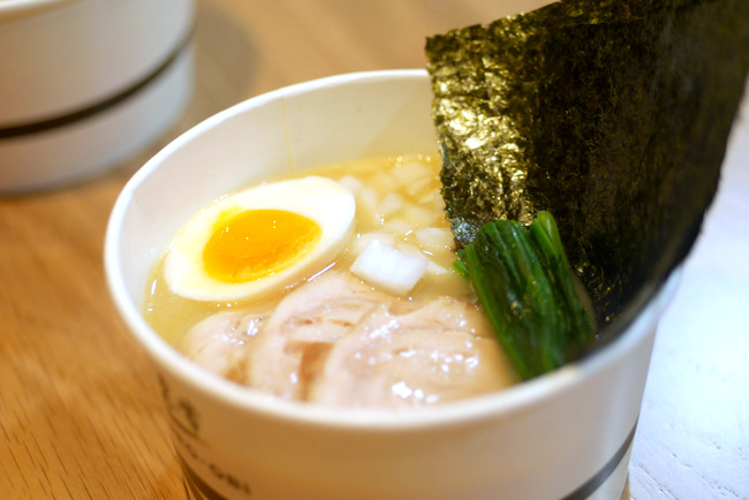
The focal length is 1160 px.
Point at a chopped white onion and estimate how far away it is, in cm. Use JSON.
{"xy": [390, 267], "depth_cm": 32.6}
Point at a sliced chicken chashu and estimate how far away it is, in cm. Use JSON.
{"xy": [413, 360], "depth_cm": 27.9}
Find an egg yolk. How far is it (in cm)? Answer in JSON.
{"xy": [257, 244], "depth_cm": 33.6}
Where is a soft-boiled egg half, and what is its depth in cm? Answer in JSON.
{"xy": [260, 239], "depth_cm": 33.8}
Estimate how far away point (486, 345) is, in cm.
28.6
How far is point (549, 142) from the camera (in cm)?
33.4
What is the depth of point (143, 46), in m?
0.42
